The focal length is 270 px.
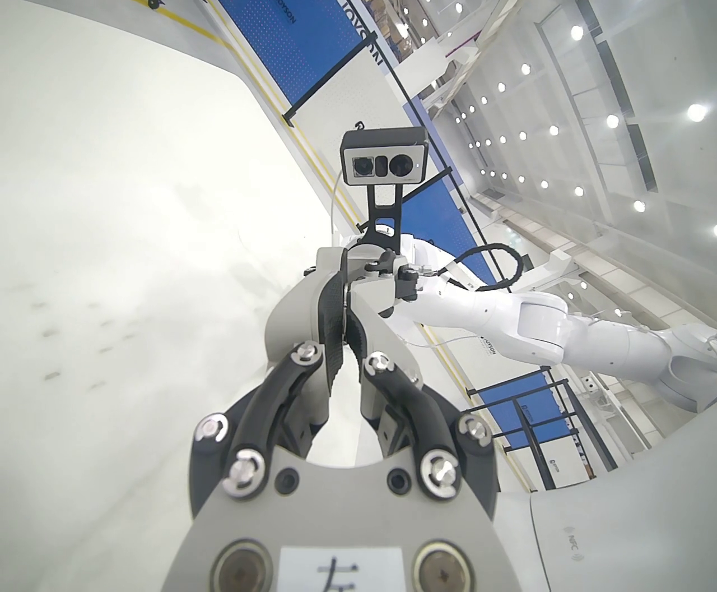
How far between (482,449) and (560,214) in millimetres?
6678

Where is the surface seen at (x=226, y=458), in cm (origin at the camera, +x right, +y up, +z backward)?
(-3.2, -4.2, -6.7)

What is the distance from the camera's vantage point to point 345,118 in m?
2.60

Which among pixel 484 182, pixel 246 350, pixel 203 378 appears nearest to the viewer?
pixel 203 378

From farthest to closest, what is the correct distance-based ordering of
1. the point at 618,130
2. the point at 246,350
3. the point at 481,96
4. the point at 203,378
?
1. the point at 481,96
2. the point at 618,130
3. the point at 246,350
4. the point at 203,378

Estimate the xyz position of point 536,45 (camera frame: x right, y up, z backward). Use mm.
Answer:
(2685, 3579, -3469)

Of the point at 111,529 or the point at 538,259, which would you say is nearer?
the point at 111,529

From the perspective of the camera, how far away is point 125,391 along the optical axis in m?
0.17

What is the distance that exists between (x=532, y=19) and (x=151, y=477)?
18.470 feet

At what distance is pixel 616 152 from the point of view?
3.39 m

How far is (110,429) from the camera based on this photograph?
0.491 feet

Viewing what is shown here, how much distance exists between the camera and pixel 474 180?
6.04 metres

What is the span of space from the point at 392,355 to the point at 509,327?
34.9cm

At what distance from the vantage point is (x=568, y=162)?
4.24 metres

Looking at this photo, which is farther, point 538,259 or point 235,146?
point 538,259

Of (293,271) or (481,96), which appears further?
(481,96)

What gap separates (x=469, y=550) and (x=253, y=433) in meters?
0.05

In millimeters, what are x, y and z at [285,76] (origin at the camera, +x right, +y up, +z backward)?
(-618, 2153, -2539)

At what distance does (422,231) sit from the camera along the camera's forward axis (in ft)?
9.58

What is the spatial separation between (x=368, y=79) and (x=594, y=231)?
4.67m

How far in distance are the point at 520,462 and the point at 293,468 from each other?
17.275 ft

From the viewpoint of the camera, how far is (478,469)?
0.209 ft

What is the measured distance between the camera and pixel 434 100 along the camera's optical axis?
16.711 feet
